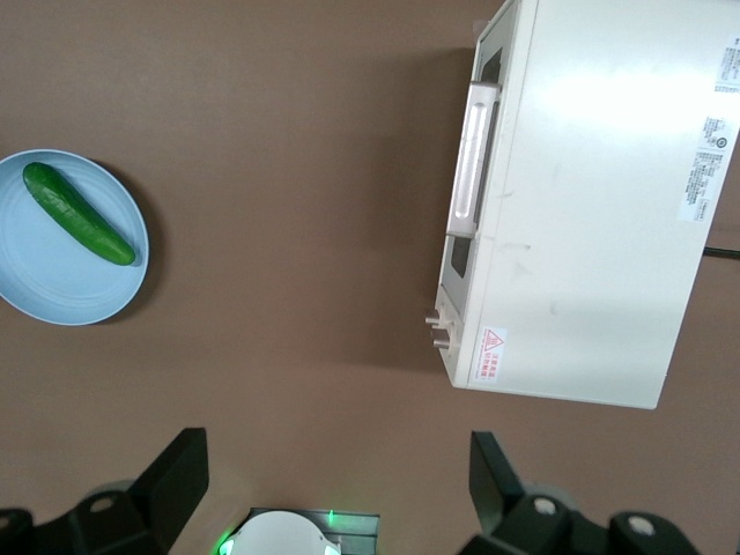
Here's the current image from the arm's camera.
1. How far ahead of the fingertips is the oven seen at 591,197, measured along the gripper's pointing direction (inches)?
9.4
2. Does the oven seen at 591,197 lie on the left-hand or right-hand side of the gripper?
right
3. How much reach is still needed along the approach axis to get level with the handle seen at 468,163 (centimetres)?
25.4
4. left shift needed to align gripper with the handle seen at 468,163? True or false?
False
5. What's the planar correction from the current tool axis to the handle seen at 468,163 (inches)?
3.6 right; 4.8 up
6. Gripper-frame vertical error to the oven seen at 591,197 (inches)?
3.7 up
